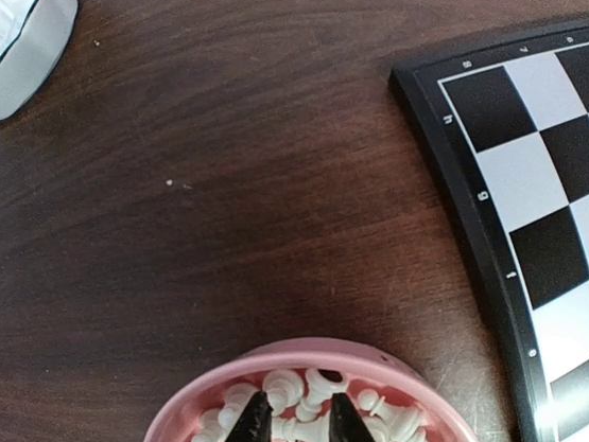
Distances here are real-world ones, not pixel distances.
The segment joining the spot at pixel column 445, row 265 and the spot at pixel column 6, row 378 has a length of 25.7 cm.
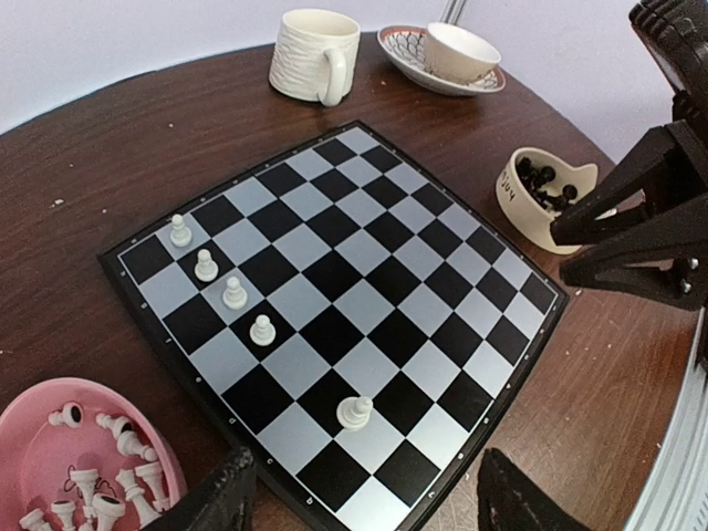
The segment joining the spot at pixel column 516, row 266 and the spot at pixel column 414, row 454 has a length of 18.8 cm.
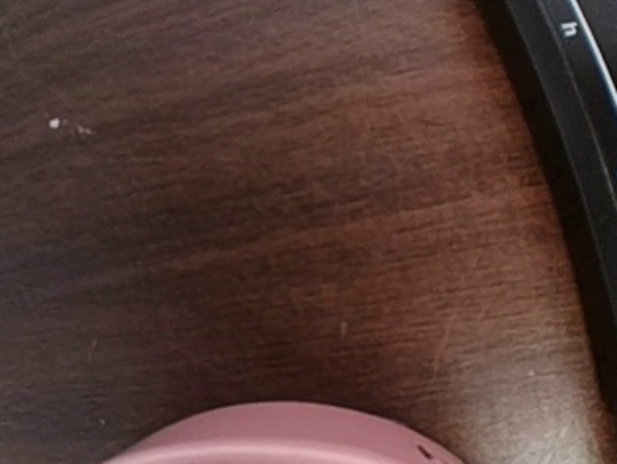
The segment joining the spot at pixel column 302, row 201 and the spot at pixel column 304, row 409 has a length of 4.4 cm.
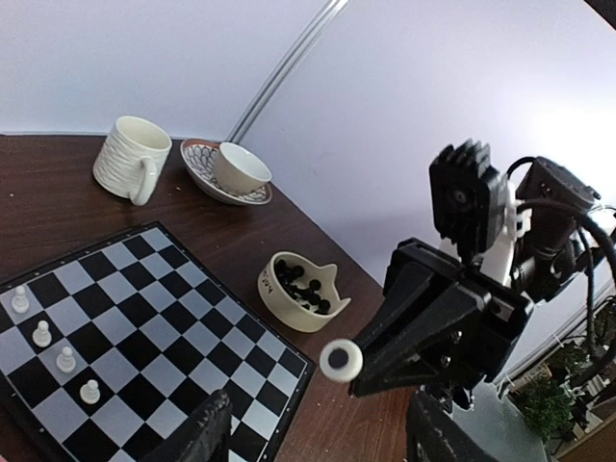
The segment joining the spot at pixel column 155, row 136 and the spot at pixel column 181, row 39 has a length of 22.2 cm.
